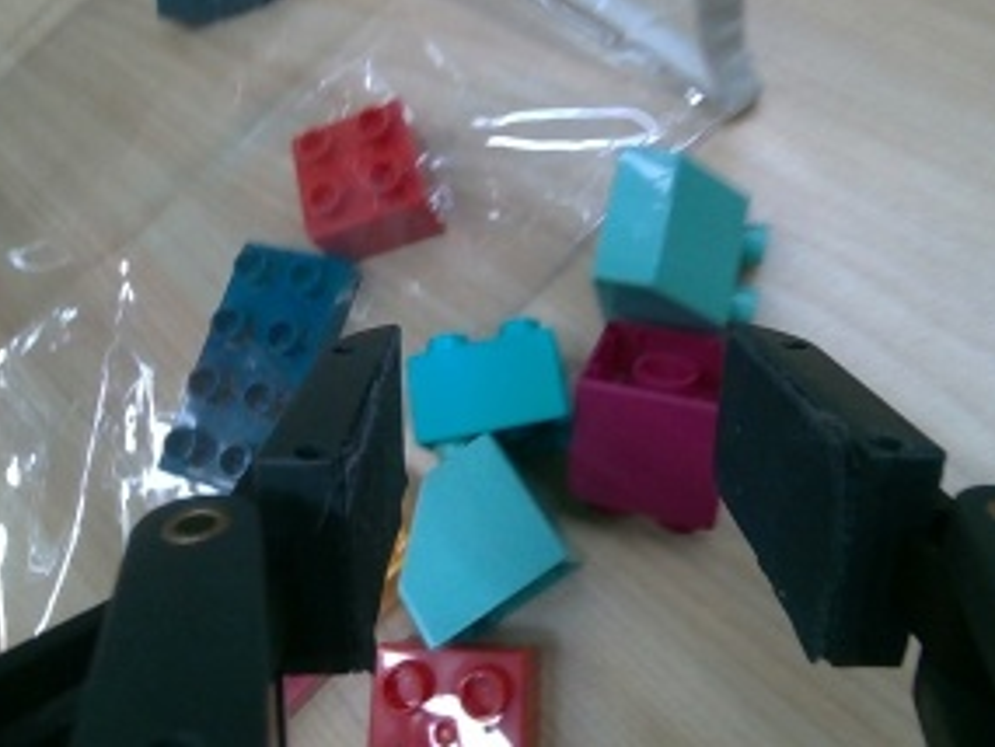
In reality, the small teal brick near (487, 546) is 3.0 centimeters wide.
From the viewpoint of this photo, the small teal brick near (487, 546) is 14.3 centimeters away.
